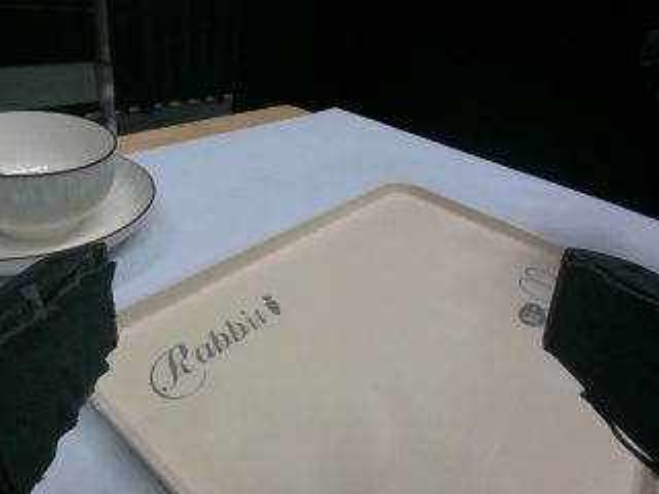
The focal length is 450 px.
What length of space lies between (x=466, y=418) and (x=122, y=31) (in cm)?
239.2

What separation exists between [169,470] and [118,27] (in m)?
2.364

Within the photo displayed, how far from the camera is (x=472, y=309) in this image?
1.096 feet

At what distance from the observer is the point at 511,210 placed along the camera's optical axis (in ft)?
1.656

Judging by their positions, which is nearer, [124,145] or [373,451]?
[373,451]

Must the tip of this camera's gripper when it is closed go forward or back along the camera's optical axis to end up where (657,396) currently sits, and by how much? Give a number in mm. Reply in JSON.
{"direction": "back", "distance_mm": 40}

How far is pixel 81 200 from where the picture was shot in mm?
279

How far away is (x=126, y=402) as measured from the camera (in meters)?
0.210

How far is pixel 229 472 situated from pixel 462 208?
13.75 inches

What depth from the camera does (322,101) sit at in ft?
5.367

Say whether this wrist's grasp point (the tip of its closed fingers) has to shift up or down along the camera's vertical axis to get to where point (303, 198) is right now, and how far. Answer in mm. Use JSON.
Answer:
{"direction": "up", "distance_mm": 56}

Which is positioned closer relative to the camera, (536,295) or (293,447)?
(293,447)

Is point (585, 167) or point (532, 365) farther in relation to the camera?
point (585, 167)

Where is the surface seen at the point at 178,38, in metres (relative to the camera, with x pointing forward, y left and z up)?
(2.328, 0.814, 1.124)

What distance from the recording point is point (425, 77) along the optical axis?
1.280m

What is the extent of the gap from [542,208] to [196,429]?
454 mm

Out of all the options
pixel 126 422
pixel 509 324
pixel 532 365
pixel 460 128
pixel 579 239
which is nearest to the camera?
pixel 126 422

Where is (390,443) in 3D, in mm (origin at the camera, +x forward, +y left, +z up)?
(225, -30, -98)

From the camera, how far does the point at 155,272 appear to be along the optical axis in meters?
0.304

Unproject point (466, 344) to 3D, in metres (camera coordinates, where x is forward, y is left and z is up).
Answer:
(0.299, -0.088, -0.064)

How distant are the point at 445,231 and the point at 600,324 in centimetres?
35.5

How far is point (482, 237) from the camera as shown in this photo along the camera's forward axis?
1.425 ft

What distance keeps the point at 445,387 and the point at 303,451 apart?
97mm

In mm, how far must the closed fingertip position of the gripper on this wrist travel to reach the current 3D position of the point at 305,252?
244

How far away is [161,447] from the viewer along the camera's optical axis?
0.195 m

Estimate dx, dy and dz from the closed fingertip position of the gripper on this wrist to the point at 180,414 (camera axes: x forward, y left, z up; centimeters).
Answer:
(9.8, 7.2, -7.4)

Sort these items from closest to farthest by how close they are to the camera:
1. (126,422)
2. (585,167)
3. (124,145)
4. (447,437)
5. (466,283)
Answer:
(126,422) < (447,437) < (466,283) < (124,145) < (585,167)
